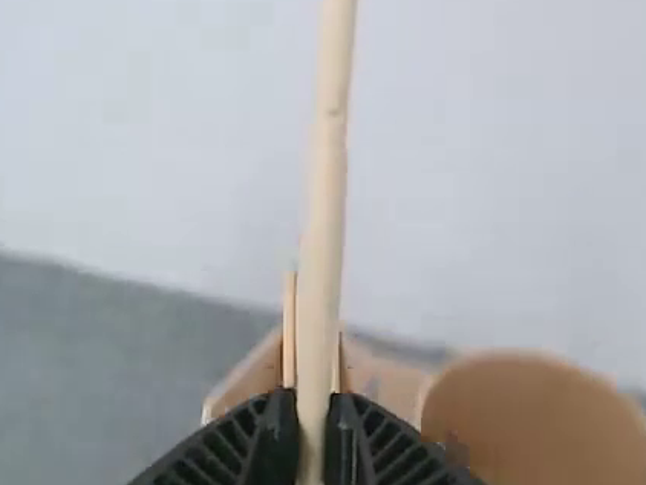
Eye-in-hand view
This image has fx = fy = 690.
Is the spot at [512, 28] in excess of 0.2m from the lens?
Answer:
Yes
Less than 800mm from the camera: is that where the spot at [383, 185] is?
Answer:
Yes
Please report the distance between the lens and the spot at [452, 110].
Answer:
43.4cm
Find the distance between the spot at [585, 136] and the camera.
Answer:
42.1cm
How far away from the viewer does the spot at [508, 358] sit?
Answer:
23.5cm
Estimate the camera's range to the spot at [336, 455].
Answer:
11.3cm
